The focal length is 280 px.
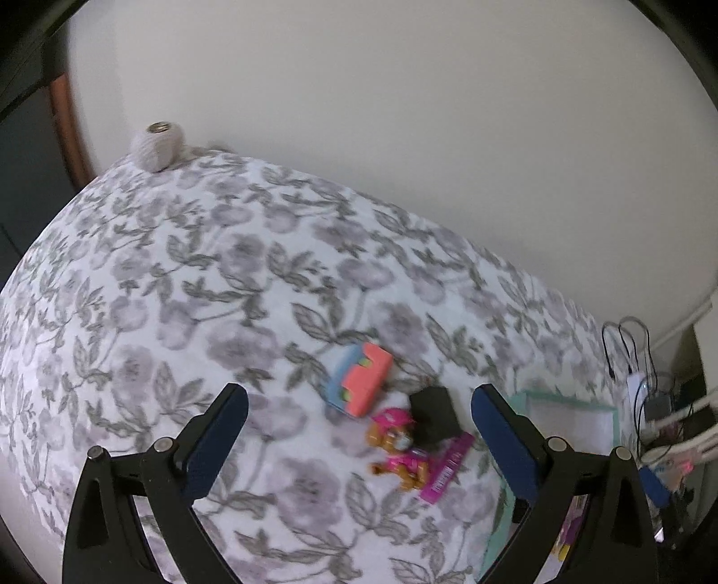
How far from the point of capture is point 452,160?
0.35 m

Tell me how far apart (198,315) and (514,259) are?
0.48 m

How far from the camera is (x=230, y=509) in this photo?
17.7 cm

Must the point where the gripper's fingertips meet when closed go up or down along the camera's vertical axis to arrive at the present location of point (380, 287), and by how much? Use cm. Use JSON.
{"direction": "up", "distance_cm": 6.0}

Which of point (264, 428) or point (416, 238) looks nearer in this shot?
point (264, 428)

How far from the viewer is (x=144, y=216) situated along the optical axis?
0.32 metres

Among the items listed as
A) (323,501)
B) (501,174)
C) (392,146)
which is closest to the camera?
(323,501)

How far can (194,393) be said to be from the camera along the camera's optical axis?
224mm

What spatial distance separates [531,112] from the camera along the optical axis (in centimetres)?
24.6

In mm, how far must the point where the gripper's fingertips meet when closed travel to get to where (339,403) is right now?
116

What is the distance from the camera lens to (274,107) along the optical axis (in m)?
0.37

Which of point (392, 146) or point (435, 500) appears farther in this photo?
point (392, 146)

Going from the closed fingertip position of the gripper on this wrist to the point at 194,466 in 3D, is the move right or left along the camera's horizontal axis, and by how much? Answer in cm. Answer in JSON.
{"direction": "left", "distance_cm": 4.9}

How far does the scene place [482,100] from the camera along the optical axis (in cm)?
26.5

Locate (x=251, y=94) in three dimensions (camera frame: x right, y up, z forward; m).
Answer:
(-0.190, 0.383, 0.356)

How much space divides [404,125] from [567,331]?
0.41 meters

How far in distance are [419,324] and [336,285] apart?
0.345 feet

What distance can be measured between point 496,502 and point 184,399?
13.34 inches

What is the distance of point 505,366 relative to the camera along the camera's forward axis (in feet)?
0.99

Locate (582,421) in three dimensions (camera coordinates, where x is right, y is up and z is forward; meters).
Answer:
(0.322, -0.161, 0.273)

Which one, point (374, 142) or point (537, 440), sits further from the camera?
point (374, 142)

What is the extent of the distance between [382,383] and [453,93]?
14.98 inches

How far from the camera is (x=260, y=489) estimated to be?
0.19m

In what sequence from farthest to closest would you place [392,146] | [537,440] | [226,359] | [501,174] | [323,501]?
[392,146], [501,174], [226,359], [323,501], [537,440]

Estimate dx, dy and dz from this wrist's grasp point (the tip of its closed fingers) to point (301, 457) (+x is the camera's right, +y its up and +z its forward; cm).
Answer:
(-5.0, -9.7, 8.7)

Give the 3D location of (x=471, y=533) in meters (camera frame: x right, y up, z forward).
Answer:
(0.116, -0.229, 0.194)

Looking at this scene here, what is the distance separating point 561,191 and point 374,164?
0.989ft
